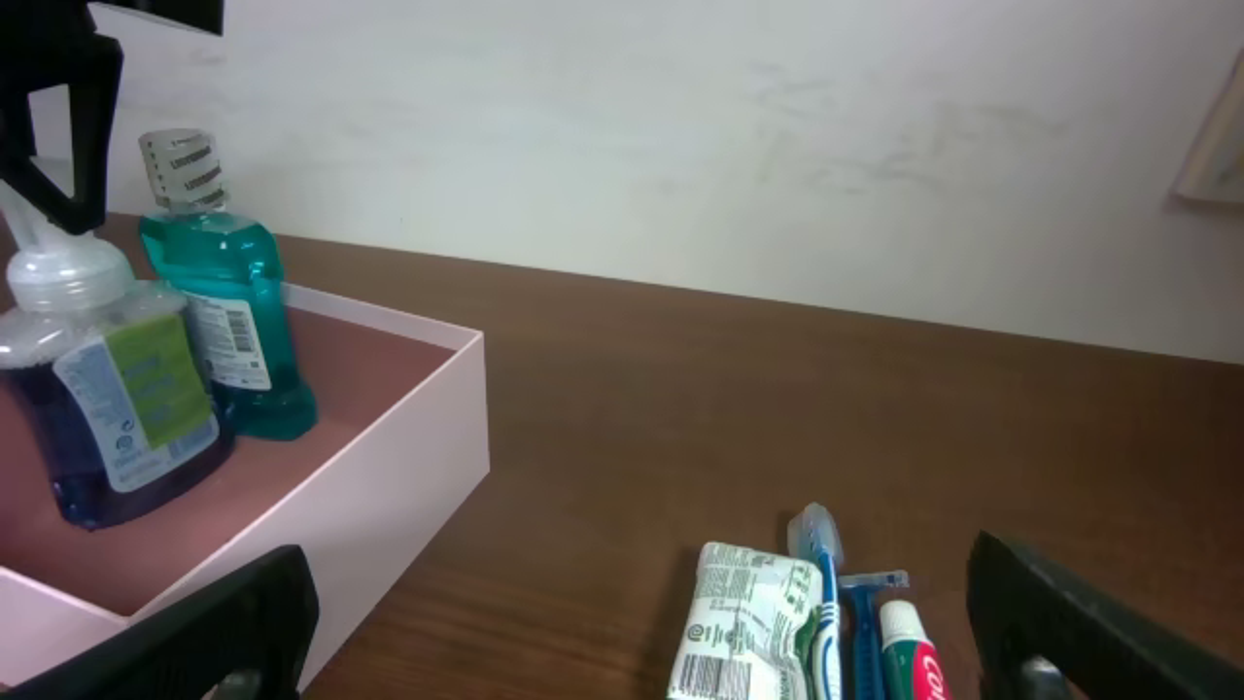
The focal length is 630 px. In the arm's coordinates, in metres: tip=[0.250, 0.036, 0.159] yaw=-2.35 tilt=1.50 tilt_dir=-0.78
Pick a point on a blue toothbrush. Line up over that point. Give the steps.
Blue toothbrush: at (827, 586)
Where the gripper would land: below the picture
Gap right in the picture ~ 0.106 m
Gap up in the picture ~ 0.134 m
Picture right, in the arm's axes = (cos(yaw), sin(yaw)) = (cos(-2.35), sin(-2.35)) = (-0.703, -0.711)
Picture up, in the arm's axes = (-sin(yaw), cos(yaw)) = (0.711, -0.703)
Move = gap right * picture right + gap up * picture up = 0.106 * (-0.703, -0.711) + 0.134 * (0.711, -0.703) = (0.021, -0.170) m
New position = tip + move = (0.250, 0.036) + (0.021, -0.170) = (0.271, -0.134) m
Length of the move = sqrt(0.021**2 + (-0.170)**2) = 0.171 m
Lined up before moving (within 0.02 m)? 0.171 >= 0.02, so no
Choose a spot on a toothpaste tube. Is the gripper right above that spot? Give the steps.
Toothpaste tube: at (904, 654)
Where the gripper would land: below the picture
Gap right in the picture ~ 0.129 m
Gap up in the picture ~ 0.100 m
Picture right, in the arm's axes = (cos(yaw), sin(yaw)) = (cos(-2.35), sin(-2.35)) = (-0.703, -0.711)
Picture up, in the arm's axes = (-sin(yaw), cos(yaw)) = (0.711, -0.703)
Move = gap right * picture right + gap up * picture up = 0.129 * (-0.703, -0.711) + 0.100 * (0.711, -0.703) = (-0.020, -0.162) m
New position = tip + move = (0.250, 0.036) + (-0.020, -0.162) = (0.230, -0.126) m
Length of the move = sqrt((-0.020)**2 + (-0.162)**2) = 0.163 m
Lined up (within 0.02 m)? 0.163 >= 0.02, so no
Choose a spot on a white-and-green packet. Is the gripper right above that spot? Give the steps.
White-and-green packet: at (749, 613)
Where the gripper would land: below the picture
Gap right in the picture ~ 0.063 m
Gap up in the picture ~ 0.106 m
Picture right, in the arm's axes = (cos(yaw), sin(yaw)) = (cos(-2.35), sin(-2.35)) = (-0.703, -0.711)
Picture up, in the arm's axes = (-sin(yaw), cos(yaw)) = (0.711, -0.703)
Move = gap right * picture right + gap up * picture up = 0.063 * (-0.703, -0.711) + 0.106 * (0.711, -0.703) = (0.031, -0.119) m
New position = tip + move = (0.250, 0.036) + (0.031, -0.119) = (0.281, -0.083) m
Length of the move = sqrt(0.031**2 + (-0.119)**2) = 0.123 m
Lined up (within 0.02 m)? 0.123 >= 0.02, so no
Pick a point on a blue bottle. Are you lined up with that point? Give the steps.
Blue bottle: at (117, 411)
Where the gripper would land: below the picture
Gap right in the picture ~ -0.220 m
Gap up in the picture ~ 0.166 m
Picture right, in the arm's axes = (cos(yaw), sin(yaw)) = (cos(-2.35), sin(-2.35)) = (-0.703, -0.711)
Picture up, in the arm's axes = (-sin(yaw), cos(yaw)) = (0.711, -0.703)
Move = gap right * picture right + gap up * picture up = -0.220 * (-0.703, -0.711) + 0.166 * (0.711, -0.703) = (0.273, 0.040) m
New position = tip + move = (0.250, 0.036) + (0.273, 0.040) = (0.523, 0.076) m
Length of the move = sqrt(0.273**2 + 0.040**2) = 0.276 m
Lined up (within 0.02 m)? 0.276 >= 0.02, so no
